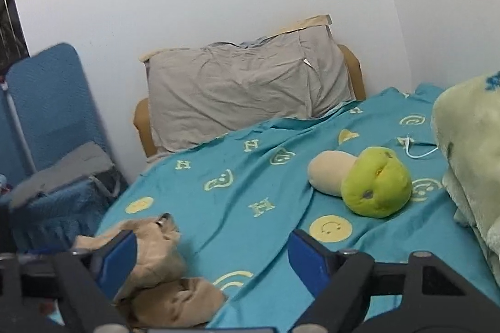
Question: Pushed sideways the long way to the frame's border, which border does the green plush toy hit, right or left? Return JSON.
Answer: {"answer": "left"}

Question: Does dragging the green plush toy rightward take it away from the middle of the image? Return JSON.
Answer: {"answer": "yes"}

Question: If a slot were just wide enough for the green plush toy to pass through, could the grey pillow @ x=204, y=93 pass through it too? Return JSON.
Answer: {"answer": "no"}

